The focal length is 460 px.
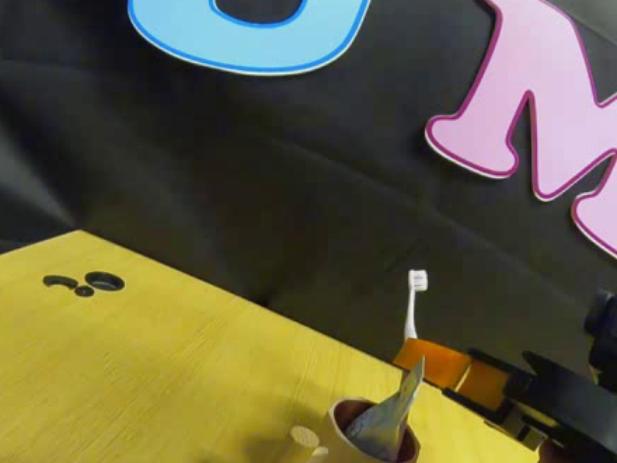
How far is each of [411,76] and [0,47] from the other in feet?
1.88

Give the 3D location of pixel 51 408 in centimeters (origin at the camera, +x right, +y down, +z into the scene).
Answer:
(-19.6, 15.0, 27.8)

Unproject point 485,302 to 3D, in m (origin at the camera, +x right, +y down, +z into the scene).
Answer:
(0.241, 0.091, 0.566)

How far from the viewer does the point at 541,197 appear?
20.07 inches

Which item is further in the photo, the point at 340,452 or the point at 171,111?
the point at 171,111

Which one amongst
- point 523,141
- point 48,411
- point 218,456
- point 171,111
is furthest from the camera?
point 171,111

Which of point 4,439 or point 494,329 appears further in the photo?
point 494,329

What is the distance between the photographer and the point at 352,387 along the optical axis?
1.662 feet

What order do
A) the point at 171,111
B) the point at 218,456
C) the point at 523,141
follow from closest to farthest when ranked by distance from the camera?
the point at 218,456, the point at 523,141, the point at 171,111

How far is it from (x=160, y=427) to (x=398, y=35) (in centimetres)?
53.6

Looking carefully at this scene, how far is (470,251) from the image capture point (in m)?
0.55

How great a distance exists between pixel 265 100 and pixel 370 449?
44.7 centimetres

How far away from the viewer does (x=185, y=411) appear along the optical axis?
0.35m

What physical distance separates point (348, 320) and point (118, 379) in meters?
0.35

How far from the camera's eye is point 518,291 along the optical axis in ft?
1.81

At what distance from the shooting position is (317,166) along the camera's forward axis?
1.824ft

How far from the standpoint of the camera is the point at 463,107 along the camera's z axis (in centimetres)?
50.0

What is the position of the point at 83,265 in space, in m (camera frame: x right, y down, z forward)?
(-0.297, 0.043, 0.544)

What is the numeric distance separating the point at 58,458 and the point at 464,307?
517mm

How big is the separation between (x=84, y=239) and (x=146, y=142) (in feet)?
0.68

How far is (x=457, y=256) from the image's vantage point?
0.56m

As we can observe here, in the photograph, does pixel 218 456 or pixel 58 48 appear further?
pixel 58 48

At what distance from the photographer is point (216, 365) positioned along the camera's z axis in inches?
17.26
